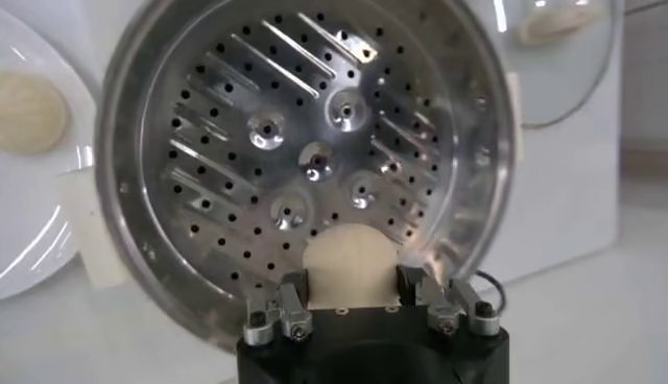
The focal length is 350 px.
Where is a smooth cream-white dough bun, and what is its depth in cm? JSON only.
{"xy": [33, 109], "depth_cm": 34.8}
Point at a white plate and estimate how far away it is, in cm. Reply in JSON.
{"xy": [38, 249], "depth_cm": 37.8}
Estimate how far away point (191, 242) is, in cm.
29.2
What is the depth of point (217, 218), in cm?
29.5
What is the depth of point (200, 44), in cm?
26.1
